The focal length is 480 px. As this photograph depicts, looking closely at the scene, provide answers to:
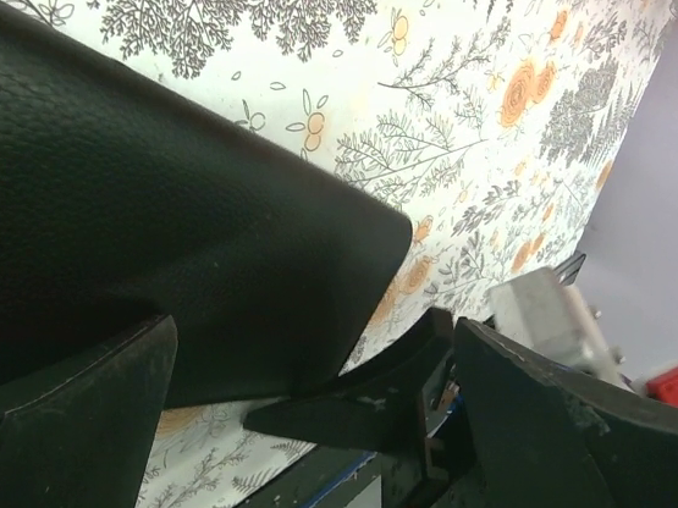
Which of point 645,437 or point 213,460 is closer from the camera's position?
point 645,437

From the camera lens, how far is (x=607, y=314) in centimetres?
74.9

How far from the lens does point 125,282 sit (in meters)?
0.135

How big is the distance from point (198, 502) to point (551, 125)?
1.267 ft

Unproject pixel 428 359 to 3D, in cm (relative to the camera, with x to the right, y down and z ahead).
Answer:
(4.1, 4.9, 22.1)

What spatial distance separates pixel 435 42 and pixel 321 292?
0.450 feet

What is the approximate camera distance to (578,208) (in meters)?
0.606

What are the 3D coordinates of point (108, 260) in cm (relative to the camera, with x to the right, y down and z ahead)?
(-6.3, 0.2, 12.8)

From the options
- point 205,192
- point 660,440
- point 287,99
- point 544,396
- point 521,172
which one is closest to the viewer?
point 660,440

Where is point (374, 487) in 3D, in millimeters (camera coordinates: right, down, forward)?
(36, 240, 483)

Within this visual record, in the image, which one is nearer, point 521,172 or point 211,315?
point 211,315

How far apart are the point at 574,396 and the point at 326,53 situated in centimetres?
15.5

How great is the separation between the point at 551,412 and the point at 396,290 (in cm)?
23.6

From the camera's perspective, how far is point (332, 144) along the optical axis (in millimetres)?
215

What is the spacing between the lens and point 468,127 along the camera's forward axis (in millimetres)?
303

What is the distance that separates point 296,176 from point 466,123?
0.167m

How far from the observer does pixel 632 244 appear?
0.690 metres

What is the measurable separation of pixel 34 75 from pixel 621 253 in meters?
0.768

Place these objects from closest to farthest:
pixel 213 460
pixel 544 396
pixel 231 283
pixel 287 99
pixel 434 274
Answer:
pixel 544 396 < pixel 231 283 < pixel 287 99 < pixel 213 460 < pixel 434 274

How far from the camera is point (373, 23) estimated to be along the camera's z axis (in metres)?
0.203

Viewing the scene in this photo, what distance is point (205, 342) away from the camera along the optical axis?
17.1 centimetres

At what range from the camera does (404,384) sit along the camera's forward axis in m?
0.230

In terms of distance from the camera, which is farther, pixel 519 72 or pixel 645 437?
pixel 519 72
